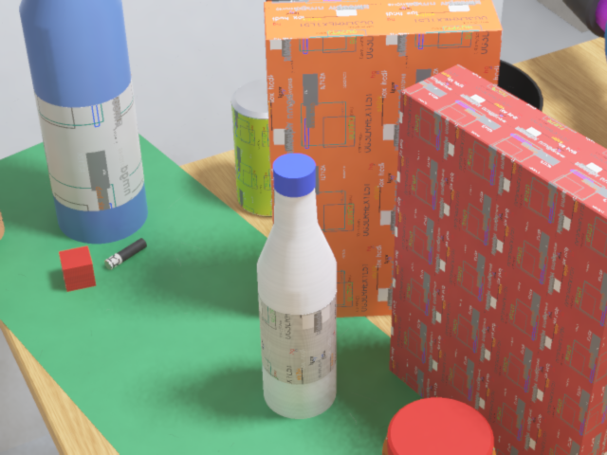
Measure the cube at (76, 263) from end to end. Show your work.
True size ≈ 3.7 cm
Edge pixels: (73, 248), (81, 288)
Size in the image = √((81 − 73)² + (288 − 248)²) = 41 px
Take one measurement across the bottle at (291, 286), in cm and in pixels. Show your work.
True size ≈ 5.8 cm
Edge pixels: (258, 286), (336, 286)
Size in the image = 336 − 258 = 78 px
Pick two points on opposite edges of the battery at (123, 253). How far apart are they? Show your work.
True size ≈ 4.4 cm
Edge pixels: (106, 265), (144, 241)
Size in the image = √((144 − 106)² + (265 − 241)²) = 45 px
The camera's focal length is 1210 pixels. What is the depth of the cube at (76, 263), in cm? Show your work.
Distance = focal length × true size ÷ size in the image = 1210 × 3.7 ÷ 41 = 109.2 cm
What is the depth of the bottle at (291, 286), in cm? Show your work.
Distance = focal length × true size ÷ size in the image = 1210 × 5.8 ÷ 78 = 90.0 cm
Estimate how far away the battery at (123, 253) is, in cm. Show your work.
Distance = focal length × true size ÷ size in the image = 1210 × 4.4 ÷ 45 = 118.3 cm
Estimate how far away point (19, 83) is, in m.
1.478
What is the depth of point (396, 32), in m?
0.889
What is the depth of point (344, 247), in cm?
101.5
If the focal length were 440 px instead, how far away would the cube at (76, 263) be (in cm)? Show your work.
Distance = focal length × true size ÷ size in the image = 440 × 3.7 ÷ 41 = 39.7 cm
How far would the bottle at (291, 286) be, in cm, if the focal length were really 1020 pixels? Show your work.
Distance = focal length × true size ÷ size in the image = 1020 × 5.8 ÷ 78 = 75.8 cm
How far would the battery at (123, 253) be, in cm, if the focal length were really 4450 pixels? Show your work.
Distance = focal length × true size ÷ size in the image = 4450 × 4.4 ÷ 45 = 435.1 cm
